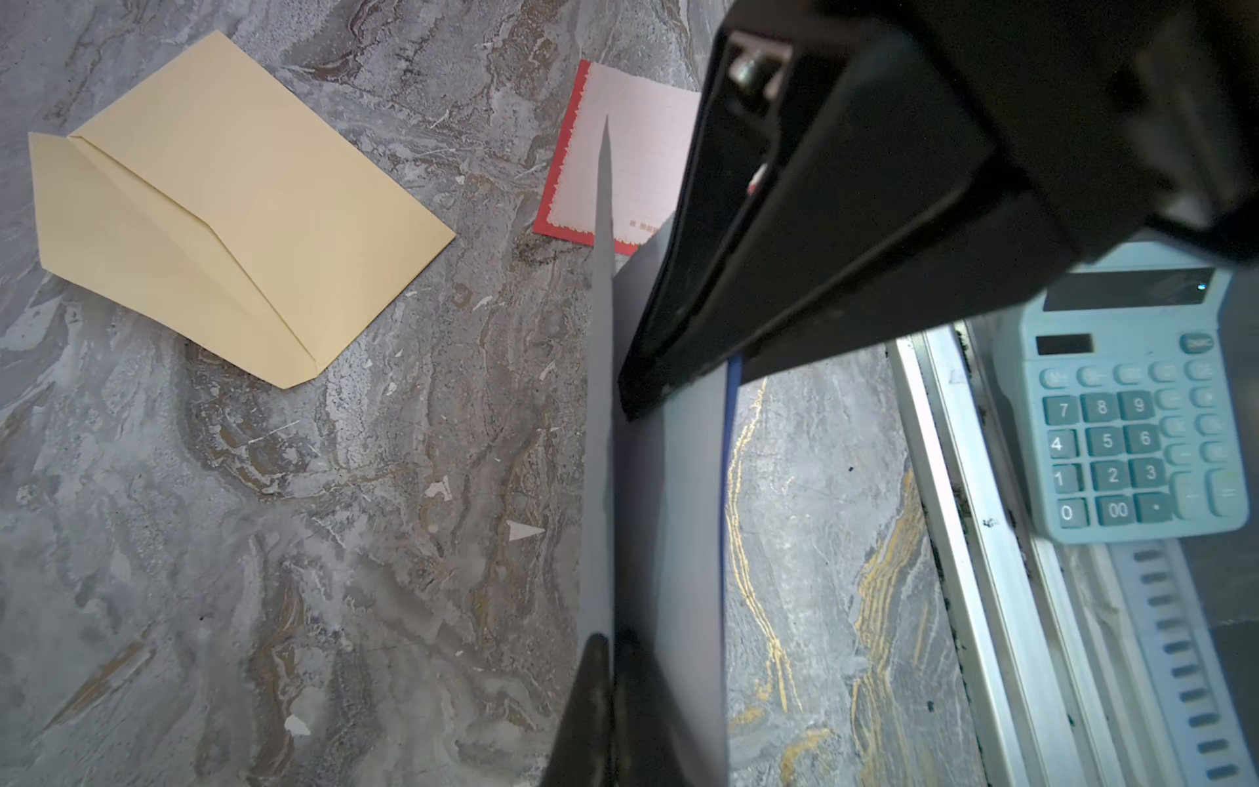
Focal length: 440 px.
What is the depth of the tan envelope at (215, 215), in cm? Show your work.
Real span ≈ 15.1 cm
Edges: (134, 311), (308, 107)
Span in the image = √((308 − 134)² + (311 − 107)²) = 268 px
Depth = focal length × real span / span in the image = 440 × 15.1 / 268 = 24.8 cm
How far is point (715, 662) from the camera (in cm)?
7.8
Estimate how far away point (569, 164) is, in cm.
28.1
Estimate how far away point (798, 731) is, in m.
0.22
